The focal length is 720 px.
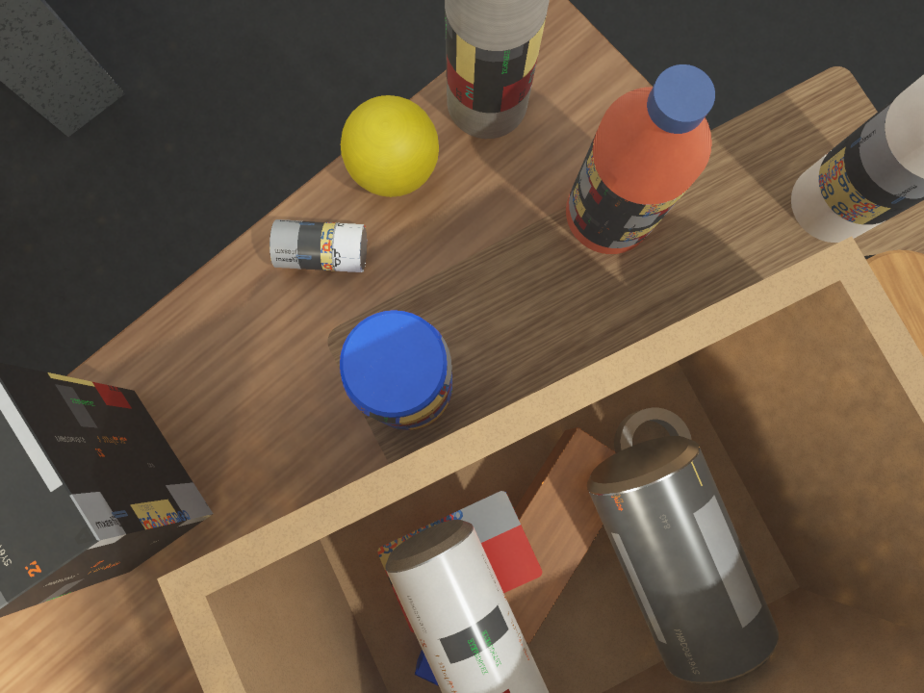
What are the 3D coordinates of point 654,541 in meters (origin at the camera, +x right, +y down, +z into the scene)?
(0.101, 0.102, 0.374)

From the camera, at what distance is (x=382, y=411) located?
1.202 ft

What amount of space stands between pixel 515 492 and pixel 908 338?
0.873ft

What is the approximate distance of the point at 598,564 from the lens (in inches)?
18.78

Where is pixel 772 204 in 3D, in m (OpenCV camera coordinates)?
(0.225, -0.103, 0.520)

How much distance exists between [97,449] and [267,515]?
0.131m

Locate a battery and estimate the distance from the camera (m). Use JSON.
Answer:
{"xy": [318, 245], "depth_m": 0.479}

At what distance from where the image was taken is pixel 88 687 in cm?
46.5

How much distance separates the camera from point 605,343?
50.3 cm

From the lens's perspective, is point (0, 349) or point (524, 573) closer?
point (524, 573)

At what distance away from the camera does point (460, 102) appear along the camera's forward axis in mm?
488

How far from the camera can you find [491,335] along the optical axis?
503mm

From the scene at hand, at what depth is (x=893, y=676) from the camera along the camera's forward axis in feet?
1.077

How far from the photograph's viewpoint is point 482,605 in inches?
14.74

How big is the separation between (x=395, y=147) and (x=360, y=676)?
0.322 metres

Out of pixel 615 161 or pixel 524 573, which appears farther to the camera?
pixel 524 573

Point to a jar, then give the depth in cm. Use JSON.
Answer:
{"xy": [397, 370], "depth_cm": 37.0}

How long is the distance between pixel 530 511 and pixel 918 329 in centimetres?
22.7

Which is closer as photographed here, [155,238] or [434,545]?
[434,545]
